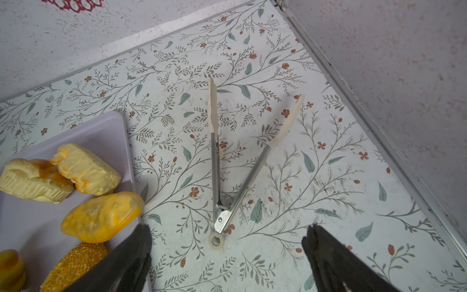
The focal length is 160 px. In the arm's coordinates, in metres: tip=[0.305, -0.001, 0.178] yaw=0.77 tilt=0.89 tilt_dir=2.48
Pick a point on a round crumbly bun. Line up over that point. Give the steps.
Round crumbly bun: at (86, 254)
Spot straight below the gripper: (249, 224)
Error right in the picture ≈ -0.226 m
Error up in the picture ≈ -0.035 m
Picture right, in the arm's axes = (cos(yaw), sin(yaw)) = (cos(0.77), sin(0.77)) = (0.718, 0.696)
Picture up, in the arm's axes = (-sin(yaw), cos(yaw)) = (-0.696, 0.718)
Move = error right · picture right + error up · picture up = -0.226 · (0.718, 0.696) + (-0.035) · (-0.696, 0.718) = (-0.138, -0.182) m
Goal = tip + move = (0.305, -0.001) + (-0.138, -0.182) = (0.167, -0.183) m
Length of the move = √((-0.138)² + (-0.182)²) = 0.228 m
Already lined up (within 0.02 m)? 0.228 ≥ 0.02, so no
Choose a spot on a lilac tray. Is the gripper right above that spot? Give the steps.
Lilac tray: at (41, 229)
Spot straight below the gripper: (249, 224)
Error right in the picture ≈ -0.360 m
Error up in the picture ≈ -0.008 m
Picture right, in the arm's axes = (cos(yaw), sin(yaw)) = (cos(0.77), sin(0.77)) = (0.718, 0.696)
Picture up, in the arm's axes = (-sin(yaw), cos(yaw)) = (-0.696, 0.718)
Move = error right · picture right + error up · picture up = -0.360 · (0.718, 0.696) + (-0.008) · (-0.696, 0.718) = (-0.253, -0.256) m
Goal = tip + move = (0.305, -0.001) + (-0.253, -0.256) = (0.052, -0.257) m
Length of the move = √((-0.253)² + (-0.256)²) = 0.360 m
Lined up (within 0.02 m)? 0.360 ≥ 0.02, so no
